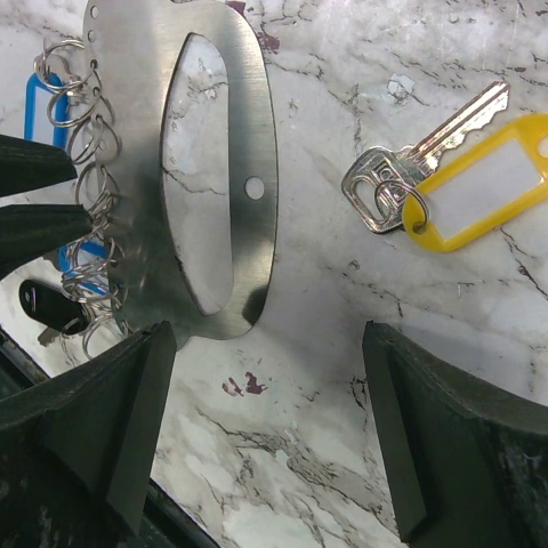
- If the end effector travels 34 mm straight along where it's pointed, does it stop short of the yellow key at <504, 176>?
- No
